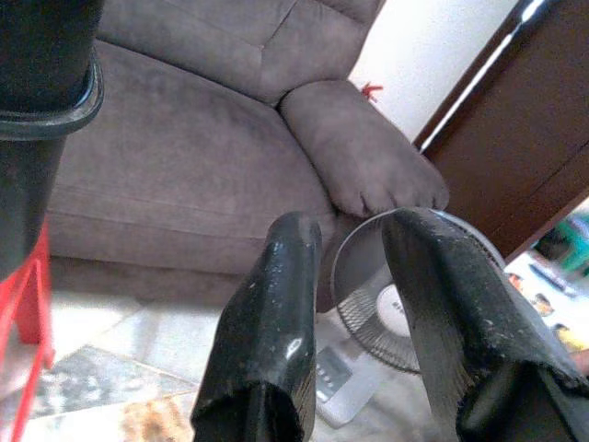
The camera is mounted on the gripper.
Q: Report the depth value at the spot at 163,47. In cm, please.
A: 90.3 centimeters
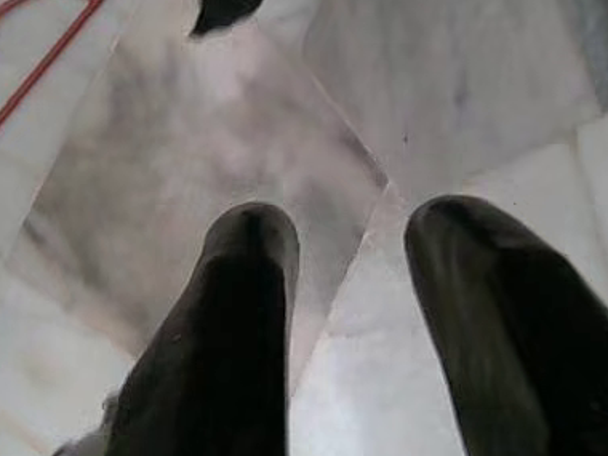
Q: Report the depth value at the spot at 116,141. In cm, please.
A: 64.4 centimeters
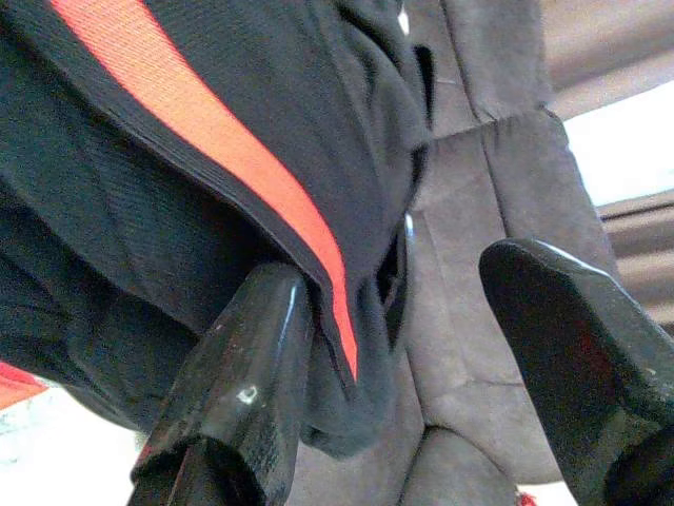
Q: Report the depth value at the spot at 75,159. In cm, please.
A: 7.4 centimeters
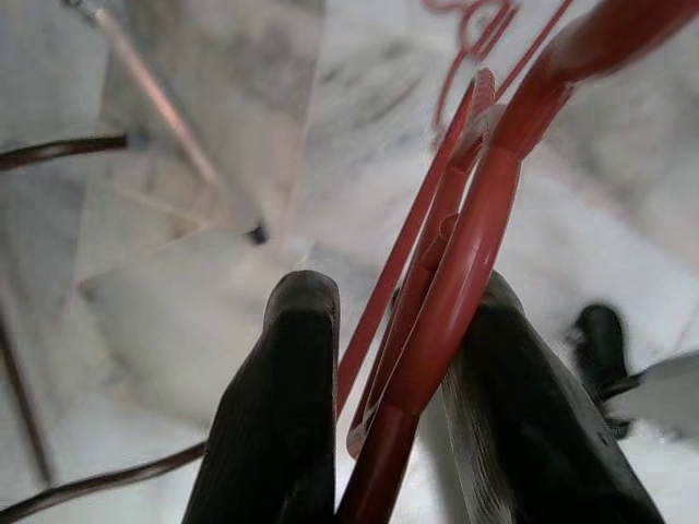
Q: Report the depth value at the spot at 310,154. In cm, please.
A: 65.3 centimeters
